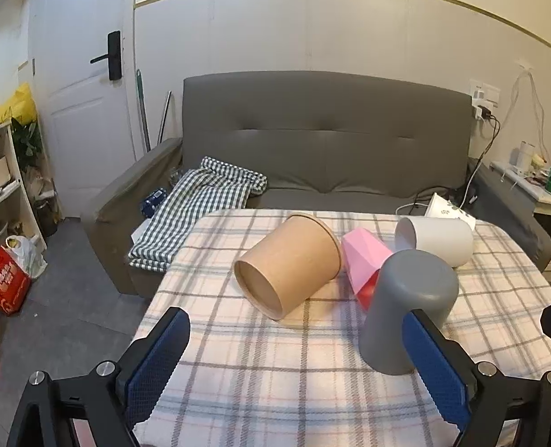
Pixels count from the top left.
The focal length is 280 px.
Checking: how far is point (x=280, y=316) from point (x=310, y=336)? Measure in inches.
1.5
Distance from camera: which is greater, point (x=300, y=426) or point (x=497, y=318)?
point (x=497, y=318)
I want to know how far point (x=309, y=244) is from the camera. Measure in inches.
10.7
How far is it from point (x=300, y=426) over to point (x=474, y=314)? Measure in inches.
9.6
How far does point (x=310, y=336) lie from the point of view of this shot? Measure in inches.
10.3
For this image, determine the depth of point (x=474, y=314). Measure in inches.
10.3
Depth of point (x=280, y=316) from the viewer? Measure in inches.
10.8
